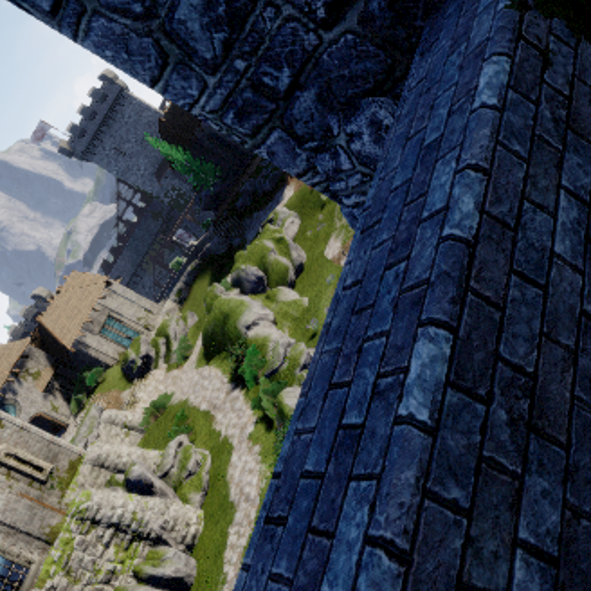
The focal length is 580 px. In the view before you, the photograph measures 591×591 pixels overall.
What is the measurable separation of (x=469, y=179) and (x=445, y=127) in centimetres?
56

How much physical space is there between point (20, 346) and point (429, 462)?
49961 mm

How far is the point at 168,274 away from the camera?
249 feet

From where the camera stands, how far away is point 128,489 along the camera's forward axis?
25893mm

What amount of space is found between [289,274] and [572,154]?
3314 centimetres

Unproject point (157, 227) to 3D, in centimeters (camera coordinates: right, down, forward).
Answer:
(-1820, -918, 7399)

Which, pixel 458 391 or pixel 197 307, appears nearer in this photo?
pixel 458 391

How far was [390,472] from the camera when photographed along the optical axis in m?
2.02

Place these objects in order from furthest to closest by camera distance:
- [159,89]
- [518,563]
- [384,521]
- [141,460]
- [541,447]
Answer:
[141,460] → [159,89] → [541,447] → [518,563] → [384,521]

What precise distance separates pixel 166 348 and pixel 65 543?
2064cm

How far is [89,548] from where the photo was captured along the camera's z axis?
77.6ft

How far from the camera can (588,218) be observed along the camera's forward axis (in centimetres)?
274

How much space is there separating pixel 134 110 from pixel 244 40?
69935 mm

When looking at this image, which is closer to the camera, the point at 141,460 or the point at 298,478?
the point at 298,478

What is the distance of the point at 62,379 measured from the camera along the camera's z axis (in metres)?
47.5

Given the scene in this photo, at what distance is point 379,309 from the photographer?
8.60 ft

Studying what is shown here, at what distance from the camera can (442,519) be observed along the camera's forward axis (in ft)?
6.52

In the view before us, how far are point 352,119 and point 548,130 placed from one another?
2282 millimetres

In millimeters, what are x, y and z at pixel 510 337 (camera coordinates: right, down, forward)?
(817, 141, 2325)

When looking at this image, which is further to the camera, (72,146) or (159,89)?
(72,146)

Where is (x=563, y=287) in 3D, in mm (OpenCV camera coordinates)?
(1118, -56, 2536)

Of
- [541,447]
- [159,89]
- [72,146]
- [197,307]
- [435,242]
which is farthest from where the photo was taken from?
[72,146]

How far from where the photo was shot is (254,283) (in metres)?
37.1
